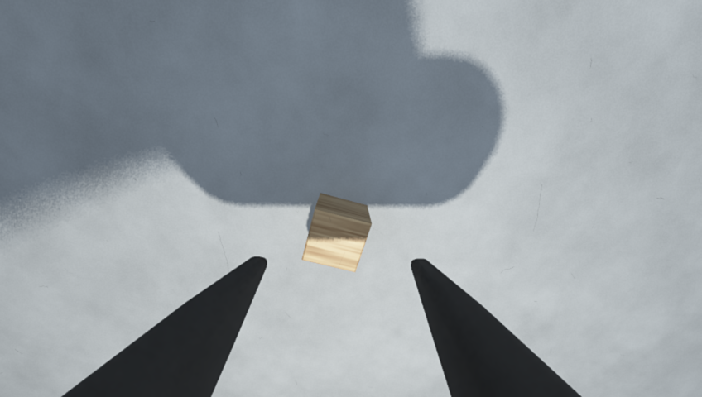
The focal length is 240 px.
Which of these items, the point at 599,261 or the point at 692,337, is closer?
the point at 599,261

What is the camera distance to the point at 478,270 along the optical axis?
0.18 m

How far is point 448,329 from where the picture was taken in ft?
0.22

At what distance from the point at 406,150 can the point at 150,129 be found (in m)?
0.15

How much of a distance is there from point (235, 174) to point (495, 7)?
0.569 ft

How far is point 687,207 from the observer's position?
0.17 meters

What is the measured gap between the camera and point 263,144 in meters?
0.15

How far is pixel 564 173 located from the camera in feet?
0.52

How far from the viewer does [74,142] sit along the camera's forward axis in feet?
0.48

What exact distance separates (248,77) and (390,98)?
81 mm

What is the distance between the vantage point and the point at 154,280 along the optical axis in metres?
0.18

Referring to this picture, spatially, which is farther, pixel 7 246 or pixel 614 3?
pixel 7 246

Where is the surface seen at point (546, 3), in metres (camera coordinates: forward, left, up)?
(0.129, -0.103, 0.103)

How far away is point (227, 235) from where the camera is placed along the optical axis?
16.6 cm

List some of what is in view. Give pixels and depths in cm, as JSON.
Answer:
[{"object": "block", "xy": [337, 232], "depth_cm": 13.3}]

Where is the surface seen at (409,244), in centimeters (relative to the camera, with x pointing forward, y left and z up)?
(17.1, -4.1, -3.2)

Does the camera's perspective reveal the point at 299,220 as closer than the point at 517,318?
Yes

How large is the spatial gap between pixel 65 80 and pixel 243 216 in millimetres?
119
